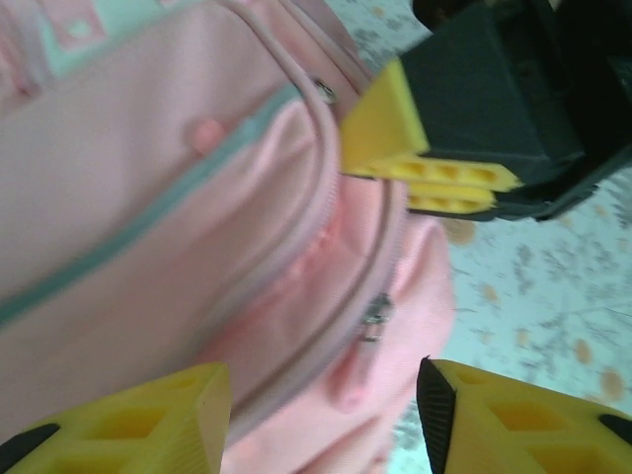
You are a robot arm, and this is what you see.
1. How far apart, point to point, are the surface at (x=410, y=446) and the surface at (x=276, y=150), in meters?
0.239 meters.
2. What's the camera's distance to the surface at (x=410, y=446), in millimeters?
275 millimeters.
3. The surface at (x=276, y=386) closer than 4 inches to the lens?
No.
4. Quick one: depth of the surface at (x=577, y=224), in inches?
15.9 inches.
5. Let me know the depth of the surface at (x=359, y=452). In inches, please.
6.2 inches.
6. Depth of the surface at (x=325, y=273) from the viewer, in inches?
5.4 inches.
